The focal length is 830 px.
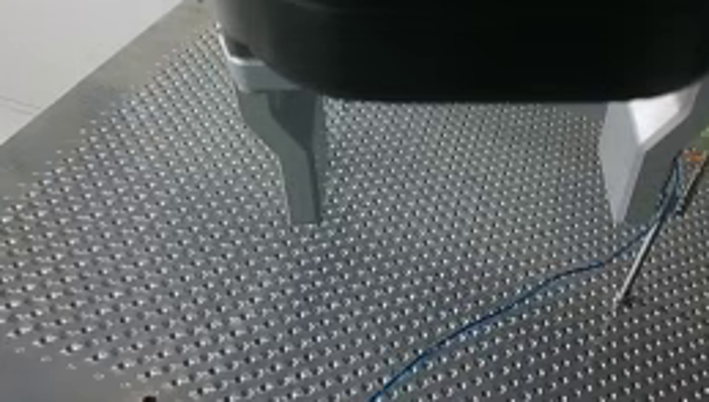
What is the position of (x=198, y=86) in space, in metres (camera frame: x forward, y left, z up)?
(0.935, 0.173, 0.128)

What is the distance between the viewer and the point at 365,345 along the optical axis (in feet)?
2.19

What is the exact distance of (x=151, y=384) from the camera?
0.60 meters

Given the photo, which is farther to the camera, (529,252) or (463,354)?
(529,252)

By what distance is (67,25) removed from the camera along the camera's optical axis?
1.86 m

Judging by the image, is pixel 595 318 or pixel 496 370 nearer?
pixel 496 370

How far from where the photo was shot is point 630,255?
2.706 ft

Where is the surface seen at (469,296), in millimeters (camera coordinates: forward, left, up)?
(734, -102, -85)

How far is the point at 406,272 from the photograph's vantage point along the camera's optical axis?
74.6 cm

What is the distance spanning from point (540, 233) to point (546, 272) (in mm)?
58

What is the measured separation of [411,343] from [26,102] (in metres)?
1.60

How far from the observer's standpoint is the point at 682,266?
82.2 centimetres

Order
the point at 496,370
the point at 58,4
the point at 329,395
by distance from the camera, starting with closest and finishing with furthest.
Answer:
the point at 329,395 < the point at 496,370 < the point at 58,4

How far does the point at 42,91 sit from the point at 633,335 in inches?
64.13

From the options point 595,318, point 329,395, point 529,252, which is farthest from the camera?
point 529,252

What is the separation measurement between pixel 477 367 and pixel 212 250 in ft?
0.81

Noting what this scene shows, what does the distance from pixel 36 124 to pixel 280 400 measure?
0.40 metres

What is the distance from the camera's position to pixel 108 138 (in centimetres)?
83.0

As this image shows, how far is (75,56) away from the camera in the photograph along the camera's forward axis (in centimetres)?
189.8

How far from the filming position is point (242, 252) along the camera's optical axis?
2.392 feet

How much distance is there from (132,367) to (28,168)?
0.26 meters

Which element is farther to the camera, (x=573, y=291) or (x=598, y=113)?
(x=598, y=113)

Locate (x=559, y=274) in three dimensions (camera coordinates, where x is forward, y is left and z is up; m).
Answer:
(0.754, -0.188, -0.068)
